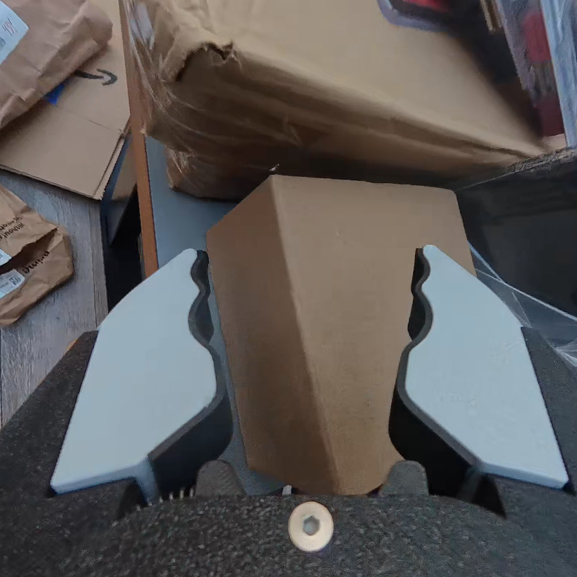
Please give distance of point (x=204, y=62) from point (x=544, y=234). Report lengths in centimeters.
The distance is about 20.0 cm.

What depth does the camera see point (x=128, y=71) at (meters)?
It's about 0.221 m away.

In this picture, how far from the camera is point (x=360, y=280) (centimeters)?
Point (x=360, y=280) sits about 16.9 cm away.

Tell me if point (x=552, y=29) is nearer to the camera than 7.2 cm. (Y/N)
N

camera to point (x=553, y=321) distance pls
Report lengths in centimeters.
Approximately 20.2 cm.

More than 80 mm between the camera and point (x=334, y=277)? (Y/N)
Y

